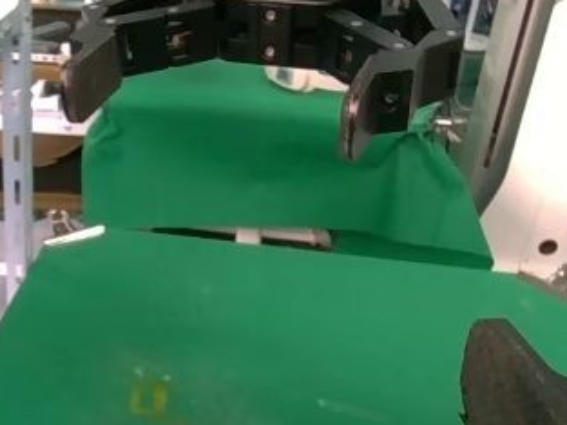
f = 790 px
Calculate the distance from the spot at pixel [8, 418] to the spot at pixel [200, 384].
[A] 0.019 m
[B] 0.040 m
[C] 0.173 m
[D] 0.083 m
C
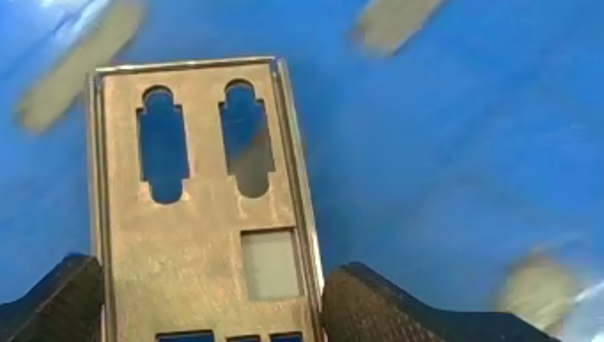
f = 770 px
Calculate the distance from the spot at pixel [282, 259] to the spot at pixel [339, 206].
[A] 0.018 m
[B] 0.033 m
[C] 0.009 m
B
